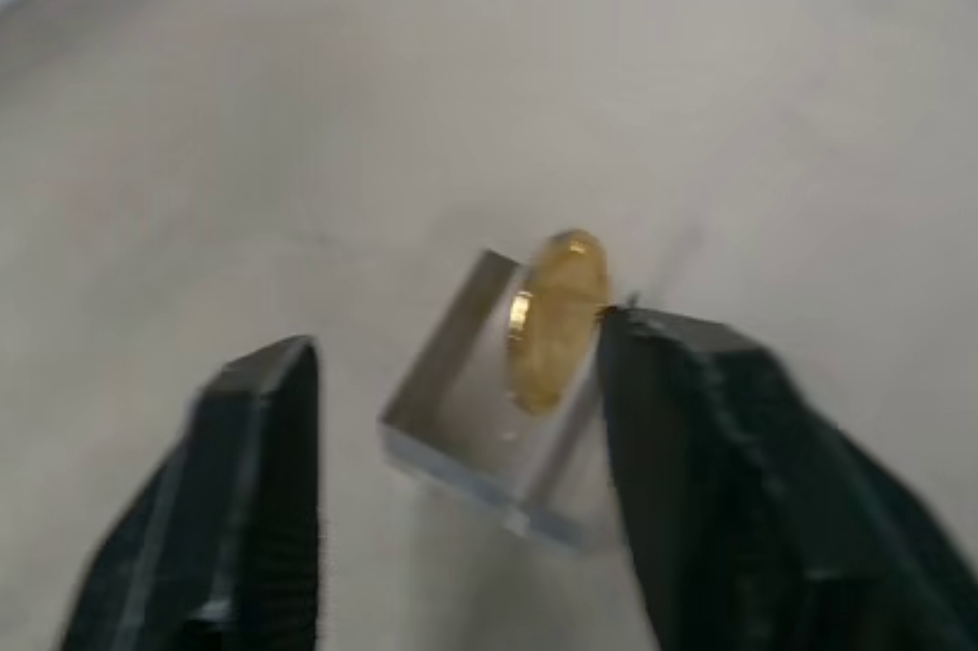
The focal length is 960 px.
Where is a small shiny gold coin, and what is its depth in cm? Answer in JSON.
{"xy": [560, 300], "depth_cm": 11.6}
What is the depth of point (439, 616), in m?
0.126
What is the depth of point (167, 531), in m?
0.070
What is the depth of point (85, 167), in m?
0.167
